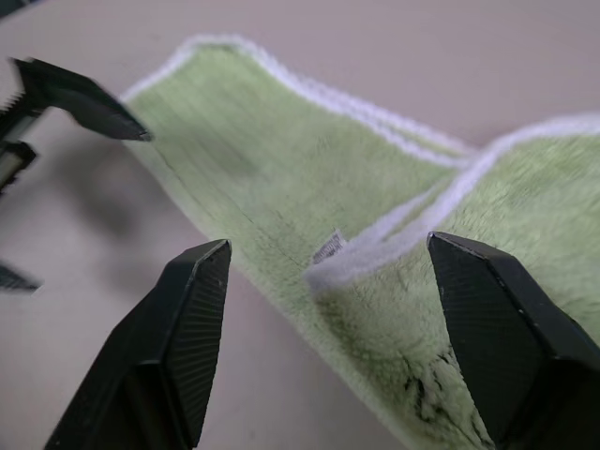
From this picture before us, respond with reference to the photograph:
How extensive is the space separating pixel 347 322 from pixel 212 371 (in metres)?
0.064

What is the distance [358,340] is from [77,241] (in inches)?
7.14

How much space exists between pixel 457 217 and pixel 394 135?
0.074 metres

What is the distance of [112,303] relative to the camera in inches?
7.52

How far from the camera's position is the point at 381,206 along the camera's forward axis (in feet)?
0.565

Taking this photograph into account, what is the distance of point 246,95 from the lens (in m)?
0.257

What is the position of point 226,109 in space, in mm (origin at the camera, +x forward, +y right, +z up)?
(253, -47, 79)

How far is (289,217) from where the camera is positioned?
18.6cm

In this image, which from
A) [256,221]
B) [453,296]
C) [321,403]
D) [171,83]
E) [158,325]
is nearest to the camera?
[158,325]

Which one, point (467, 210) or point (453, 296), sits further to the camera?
point (467, 210)

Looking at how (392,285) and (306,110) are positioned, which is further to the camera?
(306,110)

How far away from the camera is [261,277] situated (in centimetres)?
17.3

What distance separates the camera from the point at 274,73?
26.2 cm

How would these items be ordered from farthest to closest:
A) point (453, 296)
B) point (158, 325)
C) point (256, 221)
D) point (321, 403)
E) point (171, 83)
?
point (171, 83)
point (256, 221)
point (321, 403)
point (453, 296)
point (158, 325)

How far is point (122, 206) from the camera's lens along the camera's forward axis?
22.7 centimetres

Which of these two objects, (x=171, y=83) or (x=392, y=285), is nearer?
(x=392, y=285)

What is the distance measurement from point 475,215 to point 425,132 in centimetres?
7.2

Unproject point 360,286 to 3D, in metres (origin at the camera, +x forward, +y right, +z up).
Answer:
(0.136, 0.024, -0.023)

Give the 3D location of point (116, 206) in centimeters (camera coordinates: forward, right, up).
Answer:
(22.8, -11.1, 1.1)

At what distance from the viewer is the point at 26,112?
0.185m

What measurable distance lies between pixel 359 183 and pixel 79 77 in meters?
0.145

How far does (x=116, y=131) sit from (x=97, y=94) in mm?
18

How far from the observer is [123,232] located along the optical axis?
21.6 centimetres
